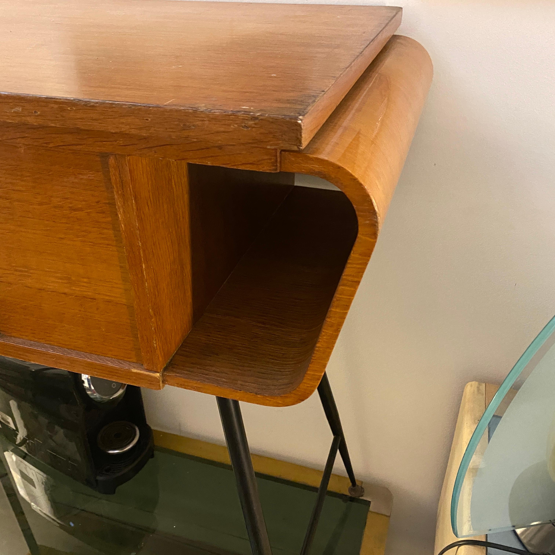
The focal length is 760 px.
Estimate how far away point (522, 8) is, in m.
0.955
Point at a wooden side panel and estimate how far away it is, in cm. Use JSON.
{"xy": [156, 250], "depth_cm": 72.2}
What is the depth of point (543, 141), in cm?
101.5
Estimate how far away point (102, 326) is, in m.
0.781
